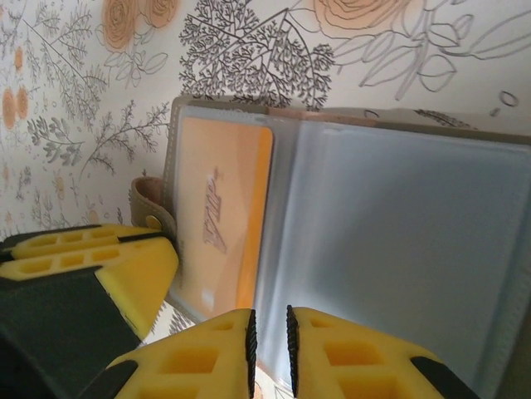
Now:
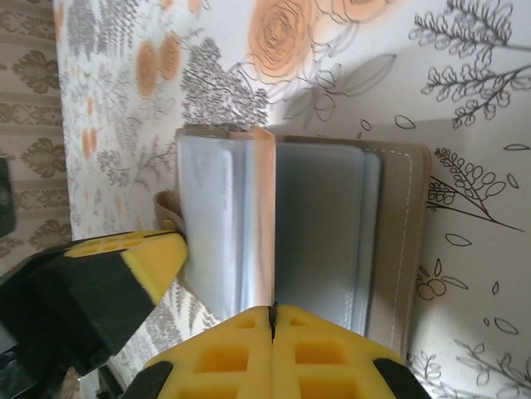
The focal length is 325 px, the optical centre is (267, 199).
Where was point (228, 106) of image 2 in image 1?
[263, 66]
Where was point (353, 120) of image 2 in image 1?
[485, 92]
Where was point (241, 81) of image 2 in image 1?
[288, 33]
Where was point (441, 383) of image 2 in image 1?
out of view
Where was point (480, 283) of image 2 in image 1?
out of view
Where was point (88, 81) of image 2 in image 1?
[17, 26]
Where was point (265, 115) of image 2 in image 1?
[329, 79]
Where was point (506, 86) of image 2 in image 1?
out of view
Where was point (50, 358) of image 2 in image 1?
out of view
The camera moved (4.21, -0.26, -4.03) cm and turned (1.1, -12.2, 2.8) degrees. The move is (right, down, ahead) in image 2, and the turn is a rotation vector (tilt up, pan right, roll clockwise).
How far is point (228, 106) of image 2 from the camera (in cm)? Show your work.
Same point in image 1: (263, 66)
Lens distortion: small
Corrected for the turn = (263, 66) rotated by (-1.1, 12.2, -2.8) degrees = (326, 70)
Parallax in x = 326 - 228 = 98 px
Pixels from centre = 326 - 267 = 59 px
Depth = (focal length * move right - pixels from centre * move ahead) / parallax = (325 * 4.21 - 59 * (-4.03)) / 98 = (1368.25 - (-237.77)) / 98 = 1606.02 / 98 = 16.4 cm
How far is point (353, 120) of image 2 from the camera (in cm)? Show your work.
Same point in image 1: (485, 92)
Lens distortion: small
Corrected for the turn = (485, 92) rotated by (-1.1, 12.2, -2.8) degrees = (595, 65)
Parallax in x = 595 - 353 = 242 px
Pixels from centre = 595 - 267 = 328 px
Depth = (focal length * move right - pixels from centre * move ahead) / parallax = (325 * 4.21 - 328 * (-4.03)) / 242 = (1368.25 - (-1321.84)) / 242 = 2690.09 / 242 = 11.1 cm
